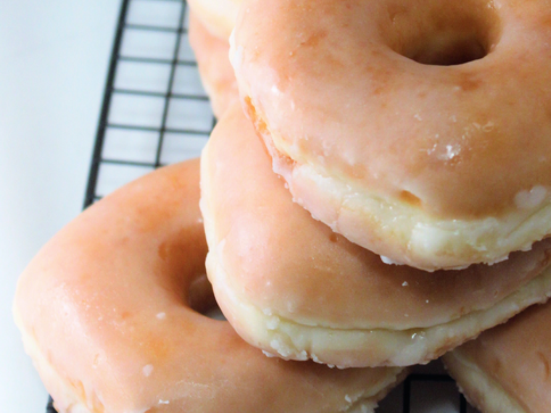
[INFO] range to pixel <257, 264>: 28 cm
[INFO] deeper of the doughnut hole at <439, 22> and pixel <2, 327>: Pixel <2, 327>
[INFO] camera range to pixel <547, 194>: 26 cm
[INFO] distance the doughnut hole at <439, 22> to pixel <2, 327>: 14 cm
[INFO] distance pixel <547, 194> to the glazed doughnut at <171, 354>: 9 cm
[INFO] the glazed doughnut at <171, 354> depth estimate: 29 cm
